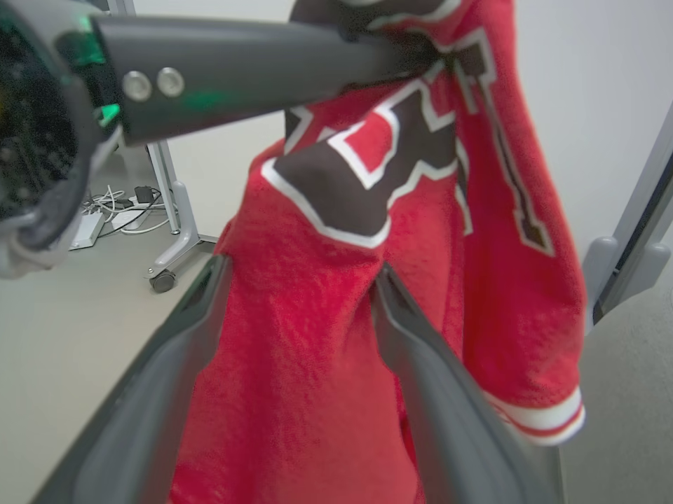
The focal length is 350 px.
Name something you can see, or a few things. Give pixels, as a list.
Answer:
- hanging jersey (345,281)

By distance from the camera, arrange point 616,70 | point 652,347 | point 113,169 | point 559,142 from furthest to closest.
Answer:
point 113,169
point 559,142
point 616,70
point 652,347

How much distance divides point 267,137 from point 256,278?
692mm

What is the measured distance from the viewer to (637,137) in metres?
0.551

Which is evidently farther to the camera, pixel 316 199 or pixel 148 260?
pixel 148 260

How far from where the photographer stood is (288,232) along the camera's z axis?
0.332ft

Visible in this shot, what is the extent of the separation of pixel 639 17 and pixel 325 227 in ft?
2.099

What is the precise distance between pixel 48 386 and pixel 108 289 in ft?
1.013

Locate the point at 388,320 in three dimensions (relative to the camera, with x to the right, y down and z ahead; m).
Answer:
(0.012, 0.017, 0.085)

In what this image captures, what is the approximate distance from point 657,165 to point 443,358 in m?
0.709

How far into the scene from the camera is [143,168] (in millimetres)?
1598

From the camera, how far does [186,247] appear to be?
94.2 cm

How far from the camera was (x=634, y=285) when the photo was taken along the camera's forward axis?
67.2cm

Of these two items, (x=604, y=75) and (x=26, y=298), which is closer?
(x=604, y=75)

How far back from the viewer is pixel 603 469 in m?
0.344

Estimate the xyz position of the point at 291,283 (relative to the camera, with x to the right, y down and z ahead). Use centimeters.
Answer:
(-1.4, 1.0, 10.6)

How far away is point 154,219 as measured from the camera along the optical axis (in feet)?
3.998

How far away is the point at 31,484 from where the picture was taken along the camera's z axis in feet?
1.596
